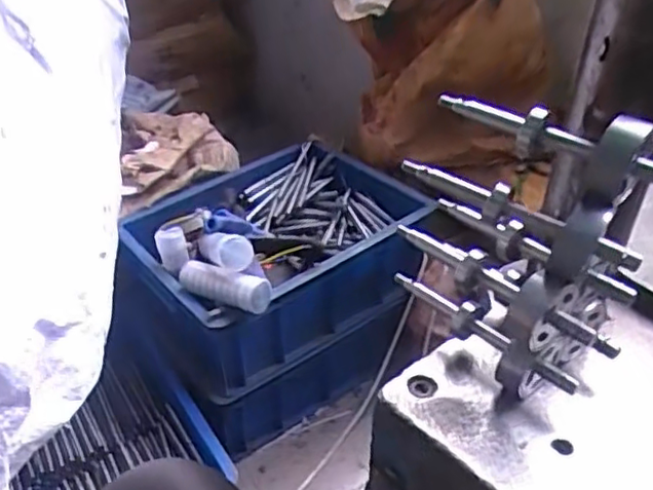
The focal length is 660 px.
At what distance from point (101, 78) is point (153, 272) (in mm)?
313

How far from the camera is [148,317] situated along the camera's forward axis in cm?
103.8

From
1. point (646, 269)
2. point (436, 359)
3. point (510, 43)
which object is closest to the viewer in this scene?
point (436, 359)

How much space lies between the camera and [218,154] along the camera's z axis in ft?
3.63

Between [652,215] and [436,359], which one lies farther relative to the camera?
[652,215]

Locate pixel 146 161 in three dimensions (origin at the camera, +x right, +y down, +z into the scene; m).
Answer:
(-0.301, -0.139, 1.072)

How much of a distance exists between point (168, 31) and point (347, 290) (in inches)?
34.95

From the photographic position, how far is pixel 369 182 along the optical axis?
3.577 feet

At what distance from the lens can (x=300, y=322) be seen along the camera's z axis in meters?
0.93

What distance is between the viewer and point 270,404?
964 mm

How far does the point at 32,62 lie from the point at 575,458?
0.77 meters

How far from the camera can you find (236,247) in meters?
0.81

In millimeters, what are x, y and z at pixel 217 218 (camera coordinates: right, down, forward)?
(-152, -37, 896)

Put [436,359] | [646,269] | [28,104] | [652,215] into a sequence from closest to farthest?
[436,359] → [646,269] → [652,215] → [28,104]

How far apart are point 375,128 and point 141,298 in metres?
0.51

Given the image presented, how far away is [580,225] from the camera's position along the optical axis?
1.437 ft

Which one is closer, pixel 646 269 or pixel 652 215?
pixel 646 269

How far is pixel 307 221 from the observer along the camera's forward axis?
1.07m

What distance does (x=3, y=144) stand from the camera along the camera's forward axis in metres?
0.84

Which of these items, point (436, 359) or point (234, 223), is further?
point (234, 223)

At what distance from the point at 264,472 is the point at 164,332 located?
0.858ft

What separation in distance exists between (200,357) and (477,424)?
0.56 metres

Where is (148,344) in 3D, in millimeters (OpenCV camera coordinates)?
(-278, 155, 994)
